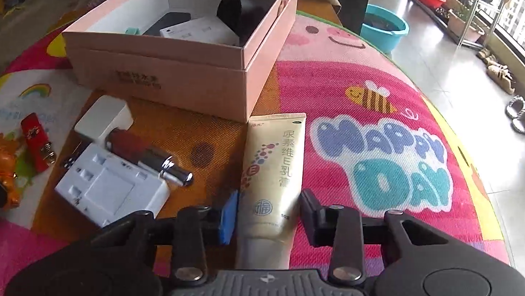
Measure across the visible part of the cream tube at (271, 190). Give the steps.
Actual size ≈ 3.1 cm
Endpoints: (240, 188), (300, 193)
Size in pixels = √((300 - 240)² + (193 - 188)²) = 60 px
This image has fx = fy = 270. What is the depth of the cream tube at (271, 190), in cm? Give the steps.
Distance = focal length · actual size / size in pixels = 270 · 3.1 / 60 = 13.9 cm
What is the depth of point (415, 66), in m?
1.332
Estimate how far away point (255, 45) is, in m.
0.191
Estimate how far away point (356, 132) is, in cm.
21.5
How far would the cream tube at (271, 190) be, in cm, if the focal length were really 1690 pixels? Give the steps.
Distance = focal length · actual size / size in pixels = 1690 · 3.1 / 60 = 87.3 cm
